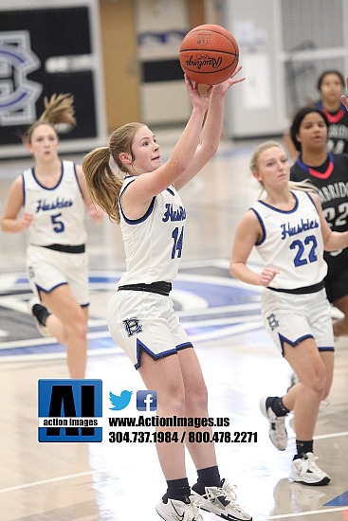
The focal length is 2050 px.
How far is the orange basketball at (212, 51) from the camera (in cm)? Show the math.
Endpoints: (208, 24), (208, 86)
Actual size ≈ 28.8 cm
Apparent size = 86 - 24 = 62 px
Distance = focal length · actual size / apparent size = 2050 · 28.8 / 62 = 952.3 cm
